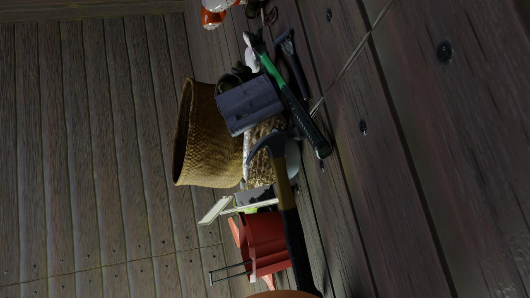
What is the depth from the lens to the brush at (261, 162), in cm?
85.7
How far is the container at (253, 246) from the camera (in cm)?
88.2
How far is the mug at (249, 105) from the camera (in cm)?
69.2
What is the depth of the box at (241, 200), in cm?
77.8
